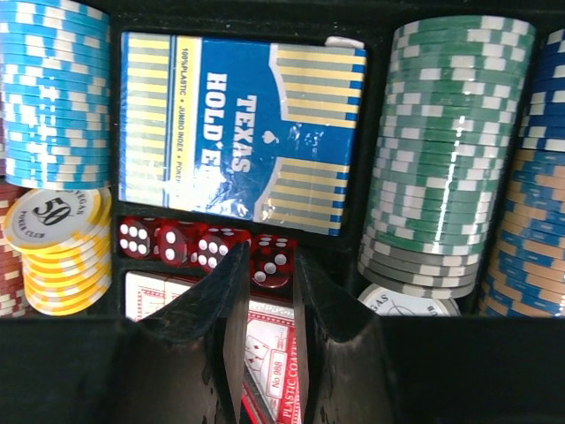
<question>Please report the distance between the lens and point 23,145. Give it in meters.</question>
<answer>0.137</answer>
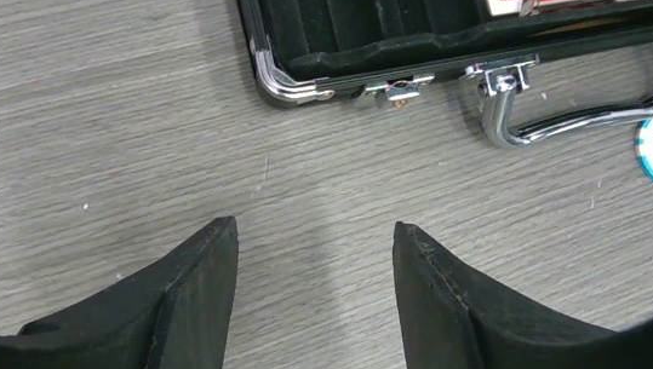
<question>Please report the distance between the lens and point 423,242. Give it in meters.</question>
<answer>0.122</answer>
